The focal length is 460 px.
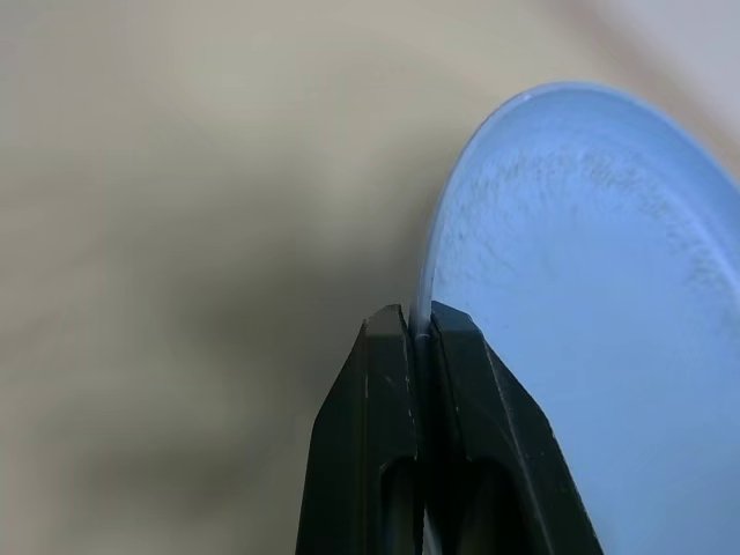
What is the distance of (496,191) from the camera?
5.35 inches

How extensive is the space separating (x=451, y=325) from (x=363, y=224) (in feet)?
0.261

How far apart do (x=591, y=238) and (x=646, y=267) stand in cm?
3.2

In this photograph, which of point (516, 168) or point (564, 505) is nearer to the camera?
point (564, 505)

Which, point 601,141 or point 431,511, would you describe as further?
point 601,141

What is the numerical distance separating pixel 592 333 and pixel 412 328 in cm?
8.6

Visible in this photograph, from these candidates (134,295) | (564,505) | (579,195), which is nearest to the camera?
(564,505)

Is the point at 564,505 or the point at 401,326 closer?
the point at 564,505

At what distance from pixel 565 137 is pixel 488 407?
0.120 metres

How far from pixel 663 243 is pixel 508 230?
0.084m

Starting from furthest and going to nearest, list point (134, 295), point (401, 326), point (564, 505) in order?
1. point (134, 295)
2. point (401, 326)
3. point (564, 505)

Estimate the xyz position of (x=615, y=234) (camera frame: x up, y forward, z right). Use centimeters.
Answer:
(1.7, 16.4, 9.0)

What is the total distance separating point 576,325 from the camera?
0.460ft

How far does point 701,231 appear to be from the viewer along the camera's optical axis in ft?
0.606

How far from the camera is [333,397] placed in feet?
0.223

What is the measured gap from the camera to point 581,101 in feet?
0.496

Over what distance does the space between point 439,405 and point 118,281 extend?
0.284 feet

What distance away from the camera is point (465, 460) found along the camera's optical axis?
6.1 centimetres

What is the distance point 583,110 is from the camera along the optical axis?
0.502 feet

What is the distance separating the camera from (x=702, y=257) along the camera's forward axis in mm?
184

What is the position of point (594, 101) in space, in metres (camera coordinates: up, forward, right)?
(0.061, 0.154, 0.077)

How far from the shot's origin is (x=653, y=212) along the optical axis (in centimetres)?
17.7

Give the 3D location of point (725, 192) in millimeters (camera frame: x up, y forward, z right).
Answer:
(36, 180, 143)
